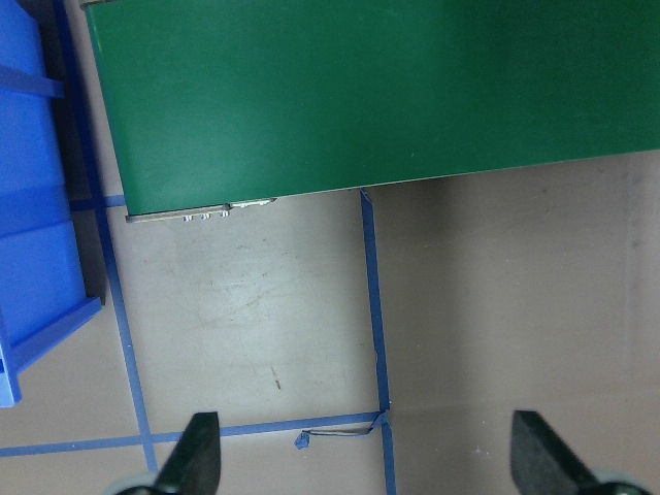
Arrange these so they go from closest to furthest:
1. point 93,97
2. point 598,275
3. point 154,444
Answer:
point 93,97, point 598,275, point 154,444

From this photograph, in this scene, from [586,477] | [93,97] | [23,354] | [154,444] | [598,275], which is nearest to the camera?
[586,477]

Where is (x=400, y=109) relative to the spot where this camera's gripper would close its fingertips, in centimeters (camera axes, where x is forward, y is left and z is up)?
(18.8, -3.7, 15.9)

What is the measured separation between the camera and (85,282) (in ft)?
1.456

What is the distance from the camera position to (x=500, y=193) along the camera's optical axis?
0.433 metres

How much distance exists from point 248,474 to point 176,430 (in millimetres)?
86

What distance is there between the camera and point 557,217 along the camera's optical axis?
43.8 cm

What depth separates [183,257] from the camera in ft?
1.448

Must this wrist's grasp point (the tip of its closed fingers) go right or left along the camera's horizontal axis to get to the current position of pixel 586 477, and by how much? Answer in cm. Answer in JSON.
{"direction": "right", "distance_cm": 4.6}

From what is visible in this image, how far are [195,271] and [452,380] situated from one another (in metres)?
0.268

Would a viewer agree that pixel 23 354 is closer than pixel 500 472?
Yes

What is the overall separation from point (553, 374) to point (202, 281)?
352 mm

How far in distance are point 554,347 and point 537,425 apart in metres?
0.369

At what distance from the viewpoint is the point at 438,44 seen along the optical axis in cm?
34.0

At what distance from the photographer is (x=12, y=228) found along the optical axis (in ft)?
1.129

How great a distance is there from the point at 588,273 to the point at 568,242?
0.037m

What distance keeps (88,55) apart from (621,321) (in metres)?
0.541

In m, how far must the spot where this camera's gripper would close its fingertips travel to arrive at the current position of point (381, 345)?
0.305

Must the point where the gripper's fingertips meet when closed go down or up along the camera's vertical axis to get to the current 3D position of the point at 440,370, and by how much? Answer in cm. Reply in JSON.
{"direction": "down", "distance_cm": 6.1}

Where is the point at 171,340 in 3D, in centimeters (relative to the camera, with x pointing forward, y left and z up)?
(45.8, 15.4, -8.7)

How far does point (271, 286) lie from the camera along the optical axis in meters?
0.448

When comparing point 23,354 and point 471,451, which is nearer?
point 23,354

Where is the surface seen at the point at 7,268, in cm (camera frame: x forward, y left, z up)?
(33.5, 22.9, -1.3)

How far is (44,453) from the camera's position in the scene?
480 mm

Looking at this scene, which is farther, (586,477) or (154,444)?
(154,444)

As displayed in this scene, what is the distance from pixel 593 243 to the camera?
0.443 m

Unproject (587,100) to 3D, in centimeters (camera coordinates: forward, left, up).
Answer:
(34.8, -18.5, 10.9)
